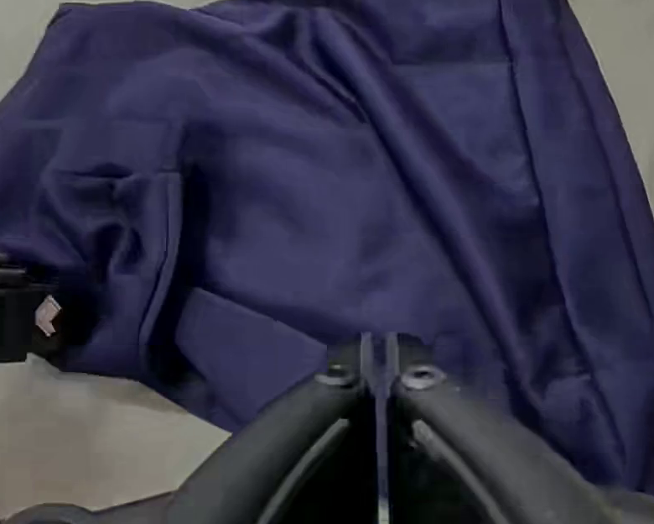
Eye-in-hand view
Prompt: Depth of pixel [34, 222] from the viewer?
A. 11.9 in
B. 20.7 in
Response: A

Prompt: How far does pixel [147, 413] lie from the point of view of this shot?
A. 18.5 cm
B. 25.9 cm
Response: B

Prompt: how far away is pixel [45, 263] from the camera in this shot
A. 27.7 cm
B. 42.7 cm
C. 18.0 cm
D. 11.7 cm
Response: A

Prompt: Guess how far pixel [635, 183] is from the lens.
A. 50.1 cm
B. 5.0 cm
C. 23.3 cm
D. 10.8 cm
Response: C

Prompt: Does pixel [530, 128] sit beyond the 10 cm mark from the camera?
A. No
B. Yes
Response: B

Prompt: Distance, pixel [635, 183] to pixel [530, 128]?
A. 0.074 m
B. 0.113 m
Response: A

